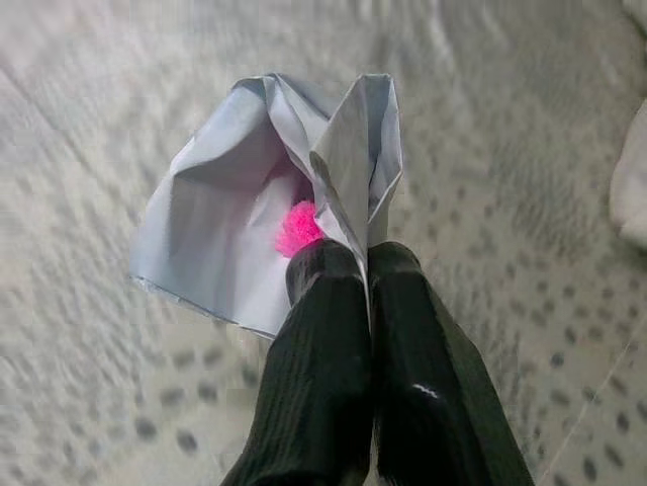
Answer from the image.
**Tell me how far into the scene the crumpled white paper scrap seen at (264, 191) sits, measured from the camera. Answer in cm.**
12.3 cm

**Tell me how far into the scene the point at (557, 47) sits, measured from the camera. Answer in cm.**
44.3 cm

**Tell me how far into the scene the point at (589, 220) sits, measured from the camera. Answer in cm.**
26.1 cm

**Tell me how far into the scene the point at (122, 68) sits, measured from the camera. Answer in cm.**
26.1 cm

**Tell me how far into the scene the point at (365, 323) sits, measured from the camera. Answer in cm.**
6.7 cm

